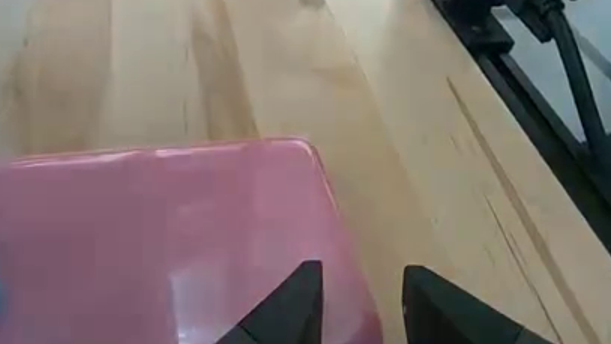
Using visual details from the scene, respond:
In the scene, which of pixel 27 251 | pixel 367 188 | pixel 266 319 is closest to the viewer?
pixel 266 319

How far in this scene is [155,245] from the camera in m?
0.124

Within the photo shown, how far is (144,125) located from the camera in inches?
5.94

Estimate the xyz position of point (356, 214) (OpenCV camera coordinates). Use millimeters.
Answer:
(15, 12, 142)

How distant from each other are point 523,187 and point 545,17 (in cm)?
7.0

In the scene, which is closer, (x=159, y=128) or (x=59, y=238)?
(x=59, y=238)

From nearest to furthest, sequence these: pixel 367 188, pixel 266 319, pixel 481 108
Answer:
pixel 266 319 → pixel 367 188 → pixel 481 108

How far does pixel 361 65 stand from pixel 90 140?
0.100 m

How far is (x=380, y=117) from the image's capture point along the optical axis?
170mm

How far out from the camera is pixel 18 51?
164 mm

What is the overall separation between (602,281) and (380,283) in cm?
6.8

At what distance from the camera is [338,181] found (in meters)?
0.148

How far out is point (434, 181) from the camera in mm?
155

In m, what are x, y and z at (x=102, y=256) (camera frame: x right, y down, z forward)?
(-0.050, 0.021, 0.120)

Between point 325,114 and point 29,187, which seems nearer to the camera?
point 29,187

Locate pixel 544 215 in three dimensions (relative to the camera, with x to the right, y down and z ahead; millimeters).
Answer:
(76, 14, 152)

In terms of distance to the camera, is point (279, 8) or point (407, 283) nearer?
point (407, 283)

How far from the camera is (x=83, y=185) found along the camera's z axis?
132mm

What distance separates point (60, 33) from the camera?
173mm

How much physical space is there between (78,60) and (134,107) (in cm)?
2.9

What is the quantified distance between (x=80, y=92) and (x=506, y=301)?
143mm

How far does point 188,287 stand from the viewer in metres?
0.118

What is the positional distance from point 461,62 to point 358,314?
0.409 feet
